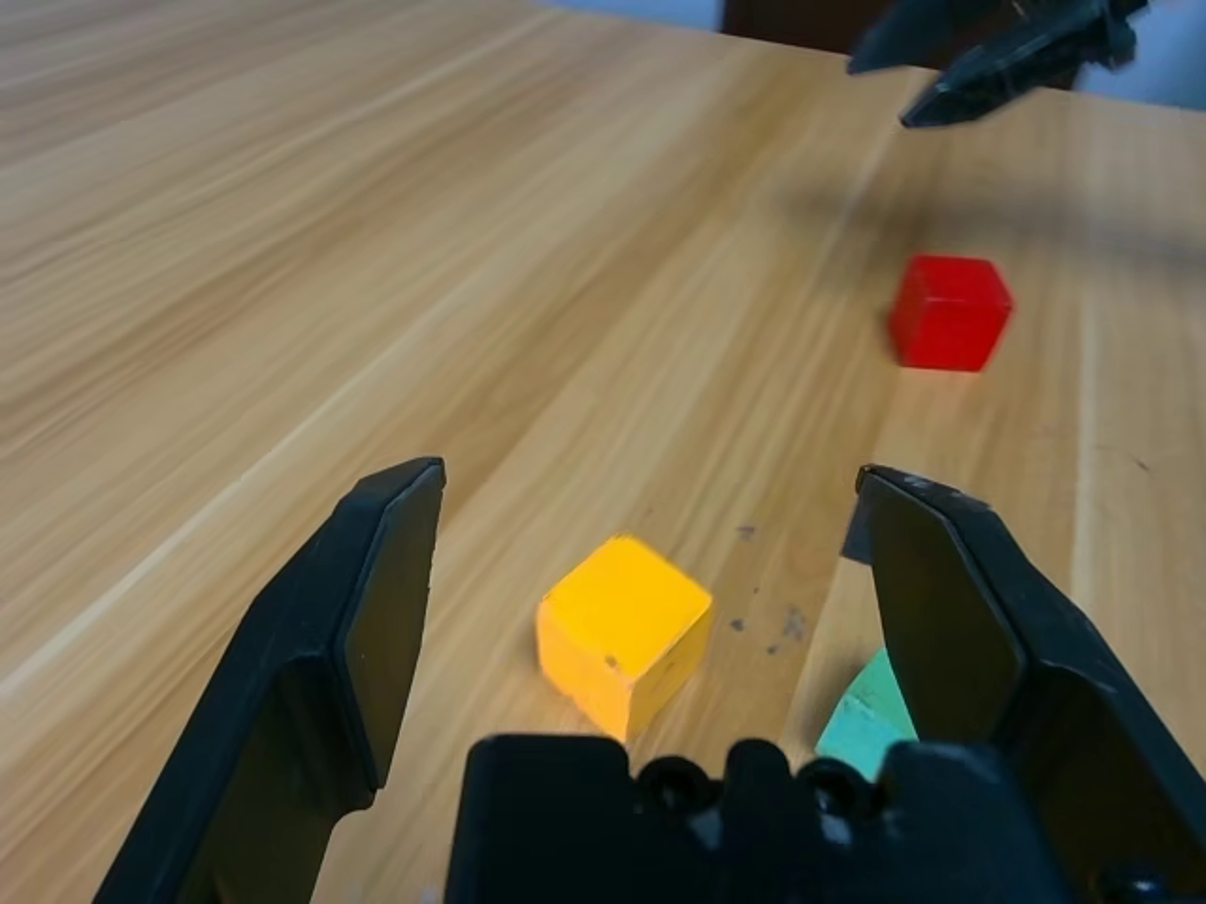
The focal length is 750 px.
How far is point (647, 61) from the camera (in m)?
0.680
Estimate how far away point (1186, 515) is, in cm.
30.7
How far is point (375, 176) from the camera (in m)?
0.508
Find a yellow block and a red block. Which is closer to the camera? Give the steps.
Yellow block: pixel (626, 620), depth ≈ 21.9 cm
Red block: pixel (952, 309), depth ≈ 34.8 cm
Depths: 21.9 < 34.8
Closer to the camera: yellow block
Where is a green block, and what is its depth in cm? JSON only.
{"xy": [869, 724], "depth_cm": 20.1}
